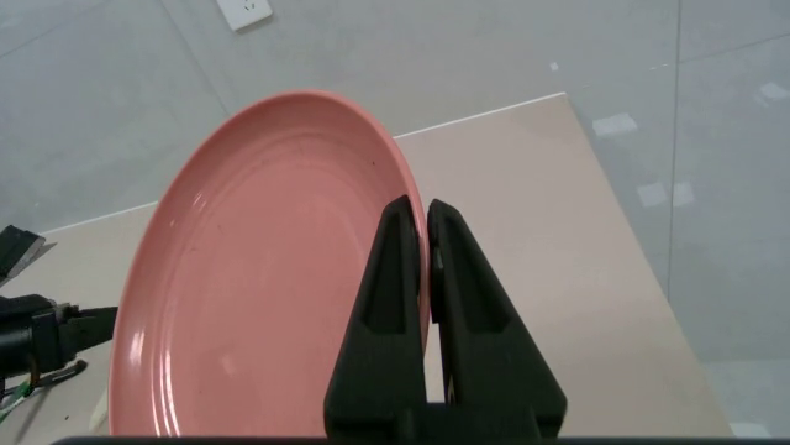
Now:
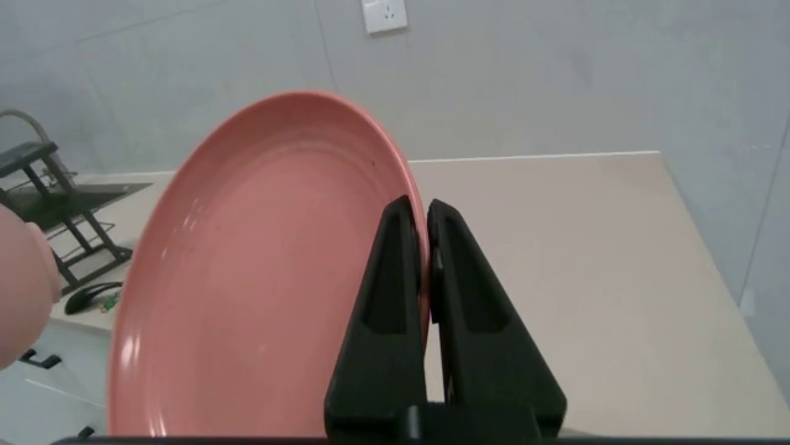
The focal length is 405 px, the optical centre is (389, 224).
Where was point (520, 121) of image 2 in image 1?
[421, 91]
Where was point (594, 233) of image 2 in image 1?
[508, 203]
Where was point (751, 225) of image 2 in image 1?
[668, 145]
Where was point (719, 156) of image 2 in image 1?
[624, 84]
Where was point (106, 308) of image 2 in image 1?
[0, 419]
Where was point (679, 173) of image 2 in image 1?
[591, 109]
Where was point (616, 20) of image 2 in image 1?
out of view
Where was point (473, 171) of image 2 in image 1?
hidden
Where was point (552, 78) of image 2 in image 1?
[441, 39]
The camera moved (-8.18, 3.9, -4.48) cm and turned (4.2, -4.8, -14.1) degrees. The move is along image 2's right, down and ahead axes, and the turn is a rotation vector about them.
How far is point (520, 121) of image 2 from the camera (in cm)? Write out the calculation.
Match in image 1: (421, 91)
Lens distortion: small
Corrected for the turn = (421, 91) rotated by (-4.2, 4.8, 14.1) degrees = (482, 137)
Parallax in x = 482 - 520 = -38 px
Pixels from centre = 482 - 389 = 93 px
Depth = (focal length * move right - pixels from centre * move ahead) / parallax = (405 * (-8.18) - 93 * (-4.48)) / (-38) = (-3312.9 - (-416.64)) / (-38) = -2896.26 / (-38) = 76.2 cm
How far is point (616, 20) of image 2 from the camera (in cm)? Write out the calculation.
Match in image 1: out of view, so can't triangulate
Depth by eye: about 61.5 cm
